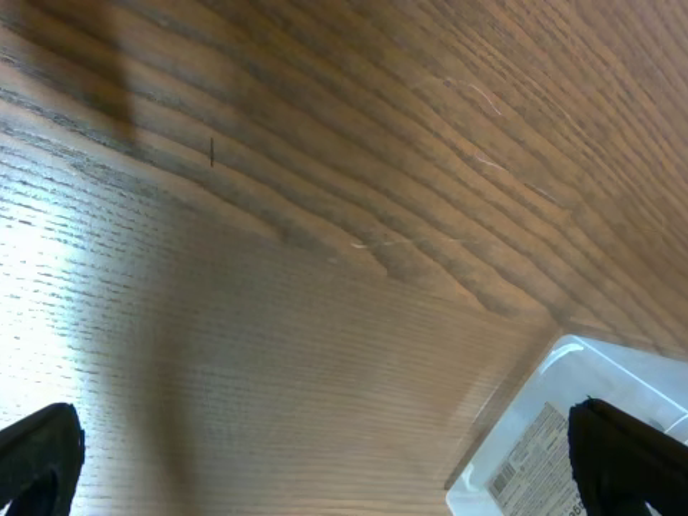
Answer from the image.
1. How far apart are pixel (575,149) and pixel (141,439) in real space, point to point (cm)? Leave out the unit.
25.8
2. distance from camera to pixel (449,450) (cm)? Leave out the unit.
33.0
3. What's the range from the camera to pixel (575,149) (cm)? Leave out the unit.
24.3
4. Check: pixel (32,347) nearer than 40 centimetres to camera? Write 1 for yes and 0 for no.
1
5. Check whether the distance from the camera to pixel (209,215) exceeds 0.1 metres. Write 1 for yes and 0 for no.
1
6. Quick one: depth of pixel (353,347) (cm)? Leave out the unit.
24.2
